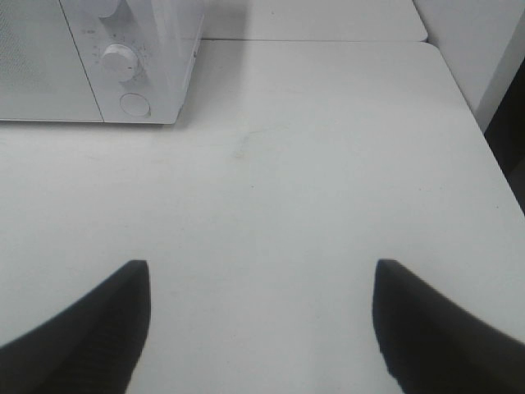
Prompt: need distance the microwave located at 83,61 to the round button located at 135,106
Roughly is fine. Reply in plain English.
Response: About 0.08 m.

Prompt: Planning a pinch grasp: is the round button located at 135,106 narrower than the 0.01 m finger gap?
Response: No

